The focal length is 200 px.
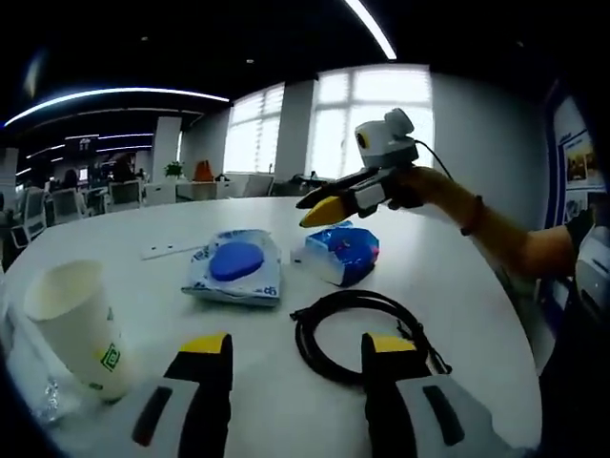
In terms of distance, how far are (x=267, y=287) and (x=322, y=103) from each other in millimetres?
2872

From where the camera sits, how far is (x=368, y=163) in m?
0.246

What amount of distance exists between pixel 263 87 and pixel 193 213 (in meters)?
3.467

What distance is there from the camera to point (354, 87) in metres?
1.981

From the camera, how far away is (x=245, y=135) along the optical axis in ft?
10.621

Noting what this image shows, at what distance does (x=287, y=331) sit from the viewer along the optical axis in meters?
0.178

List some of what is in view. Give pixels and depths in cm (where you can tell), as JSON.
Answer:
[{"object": "paper cup", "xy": [74, 324]}, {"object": "round white table", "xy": [457, 286], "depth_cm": 28.4}, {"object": "long white strip", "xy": [172, 250], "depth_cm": 31.0}, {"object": "blue lid", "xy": [238, 265], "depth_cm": 25.1}, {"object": "blue tissue pack", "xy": [341, 253], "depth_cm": 28.2}, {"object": "coiled black cable", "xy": [357, 324]}]

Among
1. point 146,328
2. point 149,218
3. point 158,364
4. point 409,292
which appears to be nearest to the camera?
point 158,364

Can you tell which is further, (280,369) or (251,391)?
(280,369)

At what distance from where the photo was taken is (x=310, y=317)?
189 mm

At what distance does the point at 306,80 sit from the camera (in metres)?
2.307

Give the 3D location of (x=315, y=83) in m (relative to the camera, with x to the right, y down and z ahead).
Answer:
(0.165, -2.248, 2.244)

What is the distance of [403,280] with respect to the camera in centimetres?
30.3

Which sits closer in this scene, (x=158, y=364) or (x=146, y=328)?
(x=158, y=364)

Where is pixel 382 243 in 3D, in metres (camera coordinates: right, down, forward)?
(0.204, 0.010, 0.492)

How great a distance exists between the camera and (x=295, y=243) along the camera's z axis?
420mm

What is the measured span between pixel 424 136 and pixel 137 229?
7.722 ft

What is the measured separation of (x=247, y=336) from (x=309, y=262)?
0.157m
